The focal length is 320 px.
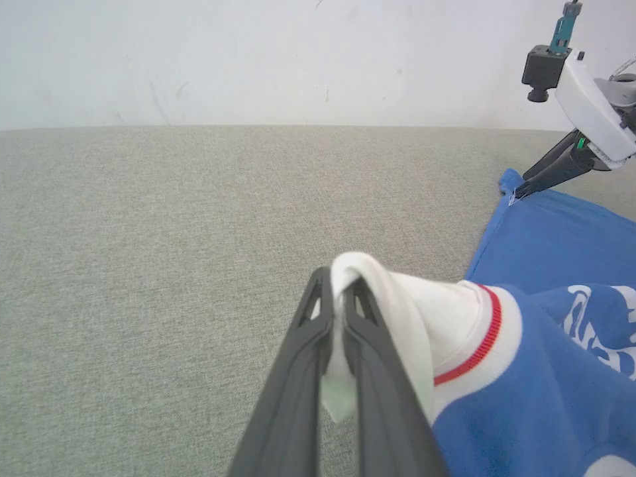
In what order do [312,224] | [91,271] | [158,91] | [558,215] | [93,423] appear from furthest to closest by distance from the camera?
[158,91] → [558,215] → [312,224] → [91,271] → [93,423]

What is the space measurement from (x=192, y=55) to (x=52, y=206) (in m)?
0.35

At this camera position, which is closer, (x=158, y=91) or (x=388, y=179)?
(x=388, y=179)

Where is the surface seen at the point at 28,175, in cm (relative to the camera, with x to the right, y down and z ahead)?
(-25.0, -5.4, 29.9)

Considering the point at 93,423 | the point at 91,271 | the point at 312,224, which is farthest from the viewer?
the point at 312,224

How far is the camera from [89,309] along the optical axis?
0.20 meters

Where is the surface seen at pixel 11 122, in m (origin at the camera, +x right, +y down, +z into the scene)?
(-0.459, -0.175, 0.517)

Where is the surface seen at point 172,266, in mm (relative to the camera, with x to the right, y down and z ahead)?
(-97, 19, 227)

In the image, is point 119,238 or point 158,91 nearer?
point 119,238

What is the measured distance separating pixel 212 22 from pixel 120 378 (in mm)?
498

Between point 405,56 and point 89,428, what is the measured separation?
644 millimetres

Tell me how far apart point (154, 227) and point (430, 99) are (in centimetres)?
58.3

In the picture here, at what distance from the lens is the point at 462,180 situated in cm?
35.8

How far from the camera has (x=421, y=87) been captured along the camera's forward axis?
0.62 meters

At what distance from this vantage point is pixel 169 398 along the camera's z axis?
0.554 ft

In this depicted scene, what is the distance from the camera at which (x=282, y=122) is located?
0.61 meters

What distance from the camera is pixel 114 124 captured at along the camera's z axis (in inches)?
21.86

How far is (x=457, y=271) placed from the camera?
24.7 centimetres

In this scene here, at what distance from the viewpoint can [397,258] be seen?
250 millimetres

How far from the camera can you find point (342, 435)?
0.16 m

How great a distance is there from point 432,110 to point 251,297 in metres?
0.60

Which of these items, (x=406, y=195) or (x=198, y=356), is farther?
(x=406, y=195)

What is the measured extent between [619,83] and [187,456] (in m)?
0.42
